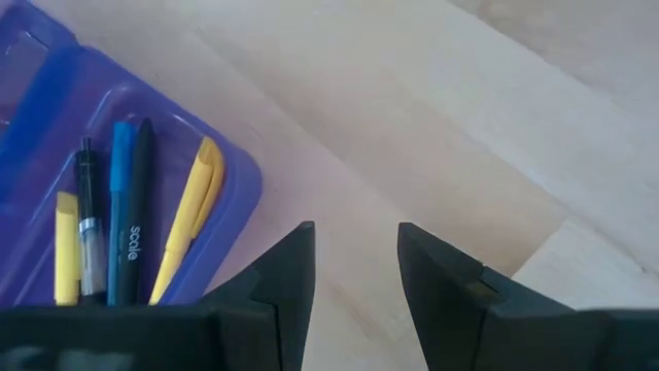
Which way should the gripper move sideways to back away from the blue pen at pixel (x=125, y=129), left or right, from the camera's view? Right.
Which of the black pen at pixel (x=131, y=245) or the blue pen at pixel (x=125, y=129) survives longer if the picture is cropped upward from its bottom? The blue pen.
